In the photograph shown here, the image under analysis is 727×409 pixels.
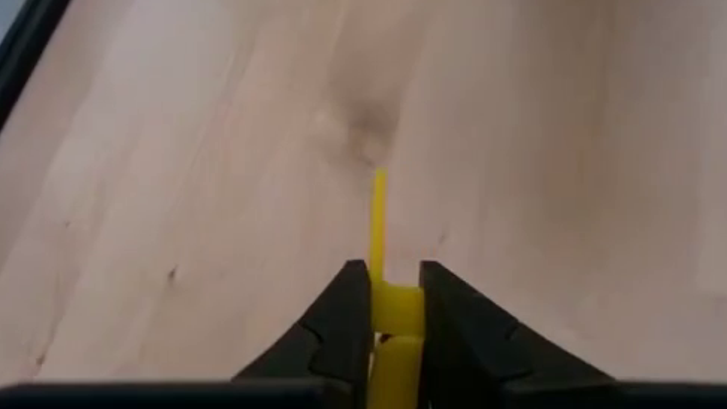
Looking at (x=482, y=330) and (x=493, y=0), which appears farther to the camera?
(x=493, y=0)

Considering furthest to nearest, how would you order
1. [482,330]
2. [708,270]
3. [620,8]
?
1. [620,8]
2. [708,270]
3. [482,330]

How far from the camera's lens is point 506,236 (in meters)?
0.223

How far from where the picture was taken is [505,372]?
0.203ft

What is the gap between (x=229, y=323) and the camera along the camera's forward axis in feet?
0.739

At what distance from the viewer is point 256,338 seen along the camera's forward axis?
0.727 feet

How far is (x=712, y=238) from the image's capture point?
212 millimetres

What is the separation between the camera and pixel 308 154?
249 mm

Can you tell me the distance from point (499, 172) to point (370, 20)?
0.114 metres

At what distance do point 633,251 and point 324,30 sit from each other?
0.193 metres

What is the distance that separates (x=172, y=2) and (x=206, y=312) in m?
0.194

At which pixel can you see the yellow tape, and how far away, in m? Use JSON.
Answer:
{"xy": [382, 315], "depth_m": 0.099}

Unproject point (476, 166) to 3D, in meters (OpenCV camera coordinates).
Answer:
(0.055, -0.018, 0.236)

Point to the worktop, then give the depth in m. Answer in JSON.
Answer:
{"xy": [591, 112], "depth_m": 0.238}

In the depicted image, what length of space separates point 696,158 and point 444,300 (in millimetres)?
201

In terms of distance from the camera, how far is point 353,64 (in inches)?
10.37

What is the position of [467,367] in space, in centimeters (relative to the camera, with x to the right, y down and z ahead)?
(1.5, 2.4, 7.1)

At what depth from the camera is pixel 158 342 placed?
22.6cm

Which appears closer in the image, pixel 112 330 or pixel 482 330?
pixel 482 330
